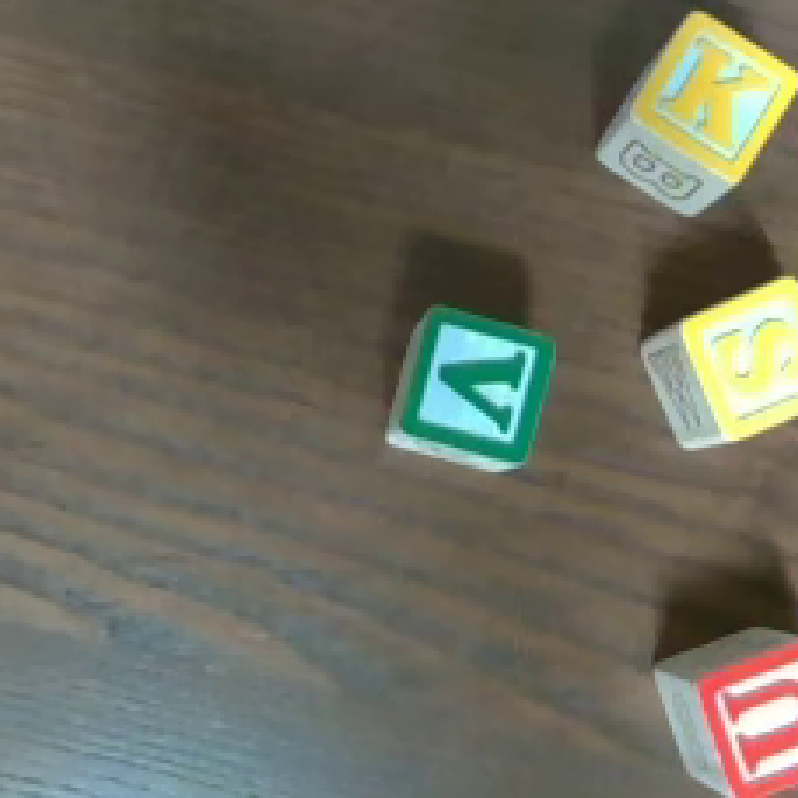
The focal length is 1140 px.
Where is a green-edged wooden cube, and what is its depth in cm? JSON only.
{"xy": [481, 365], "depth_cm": 25.7}
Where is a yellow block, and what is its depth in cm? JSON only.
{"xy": [715, 96], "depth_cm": 26.0}
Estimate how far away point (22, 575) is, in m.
0.284
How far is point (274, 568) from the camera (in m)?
0.286
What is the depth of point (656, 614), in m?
0.287
